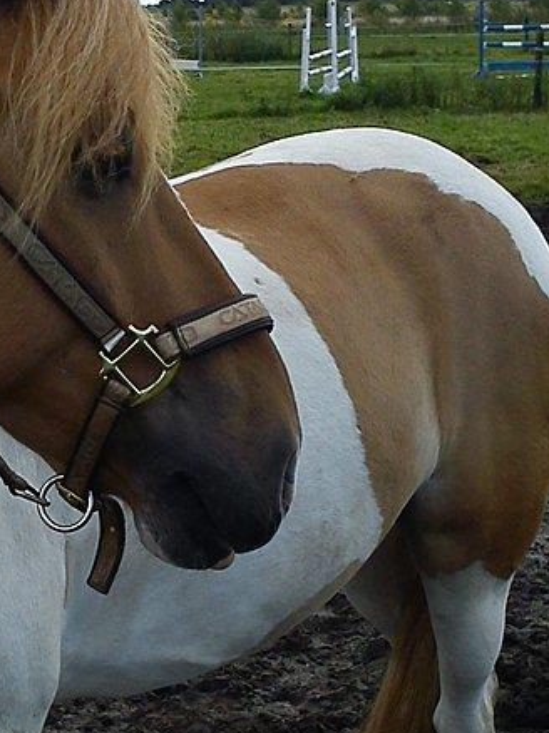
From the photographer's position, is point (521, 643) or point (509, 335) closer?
point (509, 335)

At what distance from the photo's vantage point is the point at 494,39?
1372 inches

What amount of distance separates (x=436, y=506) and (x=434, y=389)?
0.88ft

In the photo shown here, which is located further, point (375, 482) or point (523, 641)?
point (523, 641)

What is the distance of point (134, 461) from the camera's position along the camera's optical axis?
1.57 m

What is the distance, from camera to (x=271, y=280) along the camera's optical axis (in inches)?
103

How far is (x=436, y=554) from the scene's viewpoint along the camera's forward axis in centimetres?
308

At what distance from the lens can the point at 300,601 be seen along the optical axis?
8.52 feet

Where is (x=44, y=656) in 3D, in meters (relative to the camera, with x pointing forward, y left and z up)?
(1.96, 0.34, -0.43)

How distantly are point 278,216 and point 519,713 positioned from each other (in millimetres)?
1933

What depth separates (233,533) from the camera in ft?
5.16

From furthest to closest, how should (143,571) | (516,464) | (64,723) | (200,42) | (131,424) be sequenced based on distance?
1. (200,42)
2. (64,723)
3. (516,464)
4. (143,571)
5. (131,424)

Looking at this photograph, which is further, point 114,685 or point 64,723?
point 64,723

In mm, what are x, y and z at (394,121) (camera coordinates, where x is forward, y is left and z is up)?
(17579, -1483, 3080)

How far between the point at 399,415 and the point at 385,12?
42.6m

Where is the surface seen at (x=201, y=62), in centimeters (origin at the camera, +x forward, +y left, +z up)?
(2805, 152, 618)

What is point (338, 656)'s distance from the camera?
444cm

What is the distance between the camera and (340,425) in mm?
2588

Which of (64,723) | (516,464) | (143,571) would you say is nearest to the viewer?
(143,571)

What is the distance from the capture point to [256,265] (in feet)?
8.59

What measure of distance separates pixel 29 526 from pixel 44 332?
534 millimetres

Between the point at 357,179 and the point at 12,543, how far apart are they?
151 cm

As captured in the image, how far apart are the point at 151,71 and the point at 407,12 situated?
1741 inches
